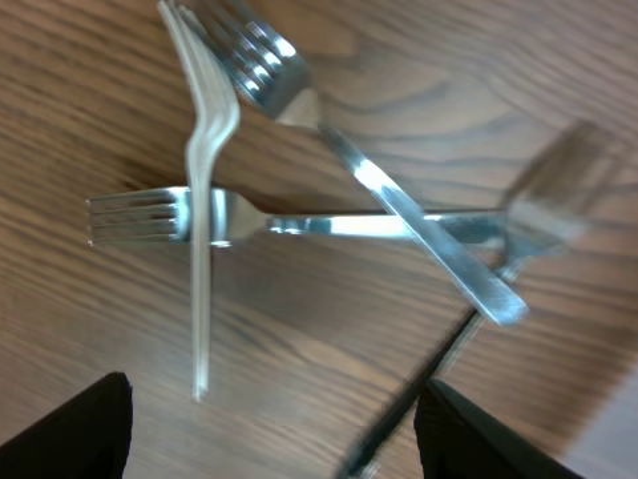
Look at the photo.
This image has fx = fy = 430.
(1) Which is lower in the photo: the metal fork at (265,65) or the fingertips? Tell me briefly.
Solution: The fingertips are lower in the photo.
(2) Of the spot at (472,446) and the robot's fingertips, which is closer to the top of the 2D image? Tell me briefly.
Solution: The robot's fingertips are closer to the top edge than the spot at (472,446).
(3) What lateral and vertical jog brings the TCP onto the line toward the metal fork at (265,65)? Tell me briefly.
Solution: That's 0.4 centimeters left and 5.9 centimeters up.
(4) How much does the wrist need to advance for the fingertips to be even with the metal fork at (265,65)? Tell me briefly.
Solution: 11.4 centimeters or so.
